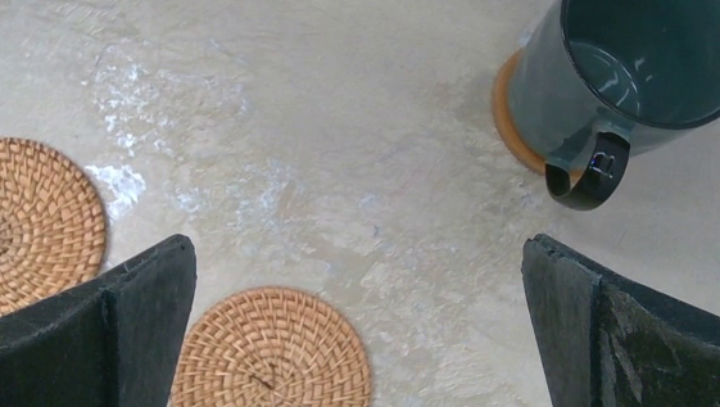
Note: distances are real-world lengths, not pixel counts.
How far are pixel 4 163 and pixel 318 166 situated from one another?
16.4 cm

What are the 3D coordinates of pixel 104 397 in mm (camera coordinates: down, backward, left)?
(34, -99, 45)

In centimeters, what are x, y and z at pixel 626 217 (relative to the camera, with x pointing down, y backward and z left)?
(0.8, -32.3, -15.6)

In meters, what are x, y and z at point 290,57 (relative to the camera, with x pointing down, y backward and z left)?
(-0.085, -0.323, 0.040)

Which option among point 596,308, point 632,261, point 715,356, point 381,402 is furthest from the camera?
point 632,261

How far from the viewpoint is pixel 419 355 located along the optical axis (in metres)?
0.295

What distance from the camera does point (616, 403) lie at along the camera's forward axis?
0.316 feet

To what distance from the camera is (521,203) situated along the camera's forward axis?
318mm

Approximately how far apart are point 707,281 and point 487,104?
164 mm

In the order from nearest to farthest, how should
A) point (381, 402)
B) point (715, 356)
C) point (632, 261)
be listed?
point (715, 356) < point (381, 402) < point (632, 261)

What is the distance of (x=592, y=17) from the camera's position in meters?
0.295

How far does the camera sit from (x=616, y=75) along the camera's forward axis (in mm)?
323

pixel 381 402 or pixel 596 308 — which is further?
pixel 381 402

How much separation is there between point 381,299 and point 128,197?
0.477 feet

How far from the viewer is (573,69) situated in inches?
9.17

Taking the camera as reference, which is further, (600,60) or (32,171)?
(600,60)

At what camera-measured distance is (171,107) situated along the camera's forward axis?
309 mm

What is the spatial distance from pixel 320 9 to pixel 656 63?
193 millimetres

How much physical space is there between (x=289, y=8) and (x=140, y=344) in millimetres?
260

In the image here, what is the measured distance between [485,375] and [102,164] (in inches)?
9.20

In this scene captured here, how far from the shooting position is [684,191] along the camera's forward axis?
1.083 feet

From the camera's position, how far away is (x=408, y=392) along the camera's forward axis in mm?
291
